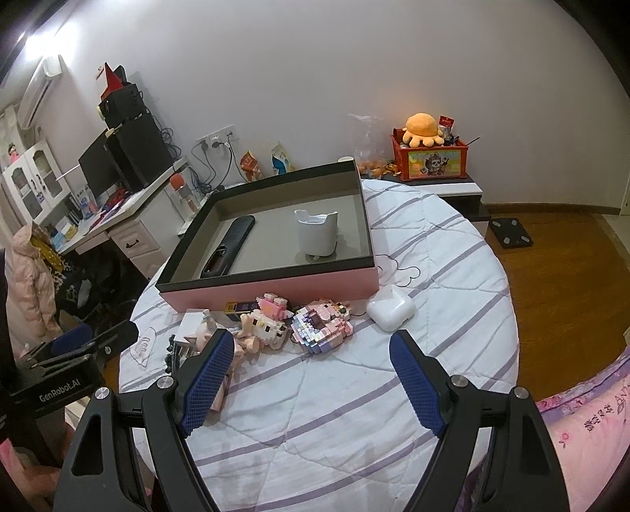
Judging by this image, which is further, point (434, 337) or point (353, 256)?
point (353, 256)

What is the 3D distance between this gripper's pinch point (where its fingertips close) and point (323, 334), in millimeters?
90

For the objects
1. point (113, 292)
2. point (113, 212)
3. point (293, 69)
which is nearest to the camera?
point (293, 69)

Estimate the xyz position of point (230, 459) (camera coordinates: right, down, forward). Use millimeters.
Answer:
(-73, 174, 164)

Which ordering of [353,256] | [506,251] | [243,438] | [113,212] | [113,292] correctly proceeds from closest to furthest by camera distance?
[243,438]
[353,256]
[113,212]
[506,251]
[113,292]

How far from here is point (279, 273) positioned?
0.240 m

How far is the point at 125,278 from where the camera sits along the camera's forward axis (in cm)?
152.9

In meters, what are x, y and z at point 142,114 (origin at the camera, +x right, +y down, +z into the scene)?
(-0.904, -0.838, 0.867)

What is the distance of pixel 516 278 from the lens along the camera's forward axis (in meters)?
0.902

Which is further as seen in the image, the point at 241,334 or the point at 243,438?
the point at 241,334

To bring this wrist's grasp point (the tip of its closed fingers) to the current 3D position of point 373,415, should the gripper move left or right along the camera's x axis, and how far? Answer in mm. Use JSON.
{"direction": "right", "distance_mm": 51}

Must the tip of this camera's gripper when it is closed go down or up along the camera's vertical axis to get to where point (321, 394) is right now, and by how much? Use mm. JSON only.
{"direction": "down", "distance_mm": 74}

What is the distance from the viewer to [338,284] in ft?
0.797

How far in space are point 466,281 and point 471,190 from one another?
0.866 metres

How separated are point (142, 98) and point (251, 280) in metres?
1.501

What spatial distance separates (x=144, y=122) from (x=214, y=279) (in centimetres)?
126.9

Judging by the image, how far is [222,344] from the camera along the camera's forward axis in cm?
10.1

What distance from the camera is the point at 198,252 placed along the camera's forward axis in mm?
382

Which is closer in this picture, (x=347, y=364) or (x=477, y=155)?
(x=347, y=364)

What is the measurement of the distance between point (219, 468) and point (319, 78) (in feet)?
4.200

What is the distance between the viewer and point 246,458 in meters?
0.164

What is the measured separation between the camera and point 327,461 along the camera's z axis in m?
0.150

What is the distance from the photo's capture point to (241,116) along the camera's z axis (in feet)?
3.371

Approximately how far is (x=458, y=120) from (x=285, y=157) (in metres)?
0.930

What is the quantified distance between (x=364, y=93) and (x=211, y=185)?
39.77 inches

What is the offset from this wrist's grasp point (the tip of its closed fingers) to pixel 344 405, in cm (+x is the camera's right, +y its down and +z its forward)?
(2.8, 7.9, 5.4)

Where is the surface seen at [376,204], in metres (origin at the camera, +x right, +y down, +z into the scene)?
(0.105, -0.104, 0.366)
